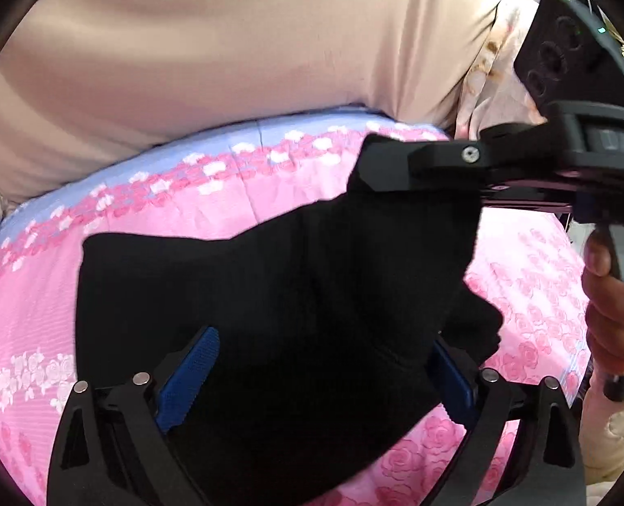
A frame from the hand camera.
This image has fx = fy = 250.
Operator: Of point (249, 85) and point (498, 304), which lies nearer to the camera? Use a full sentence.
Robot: Of point (249, 85) and point (498, 304), the lower depth value goes to point (498, 304).
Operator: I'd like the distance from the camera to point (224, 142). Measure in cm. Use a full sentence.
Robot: The camera's distance to point (224, 142) comes out to 39.7 cm.
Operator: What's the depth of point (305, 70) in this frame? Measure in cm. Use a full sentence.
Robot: From the viewpoint of this photo, point (305, 70) is 34.9 cm away.
